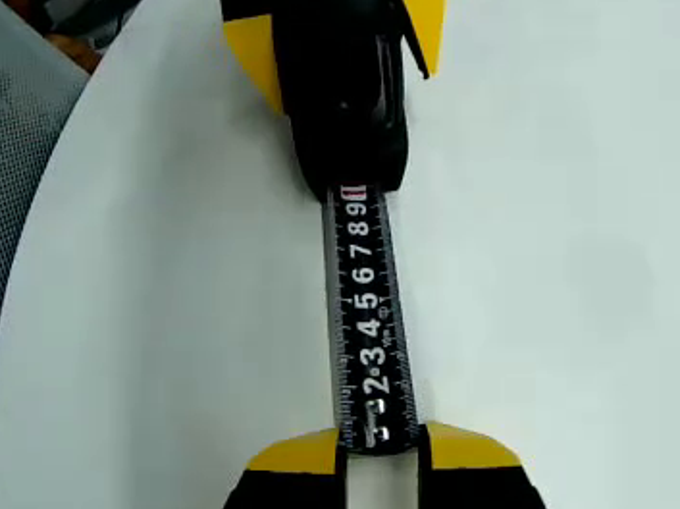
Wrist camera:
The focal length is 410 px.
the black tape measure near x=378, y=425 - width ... 0.023 m.
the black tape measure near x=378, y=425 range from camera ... 0.112 m.
